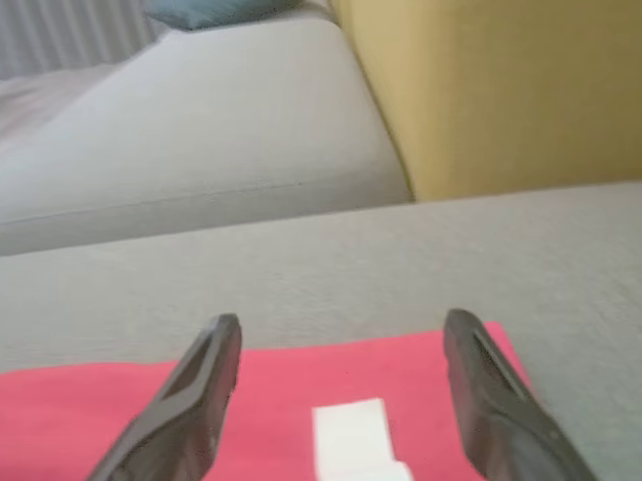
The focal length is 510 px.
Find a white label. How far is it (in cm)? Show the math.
Position in the image: (359, 463)
Endpoints: (317, 473), (395, 458)
Span in pixels = sqrt((395 - 317)^2 + (473 - 458)^2) = 79 px
Real span ≈ 2.6 cm
Depth = focal length * real span / span in pixels = 510 * 2.6 / 79 = 16.8 cm
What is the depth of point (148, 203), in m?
0.539
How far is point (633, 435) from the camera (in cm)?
18.7
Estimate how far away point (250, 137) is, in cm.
59.1
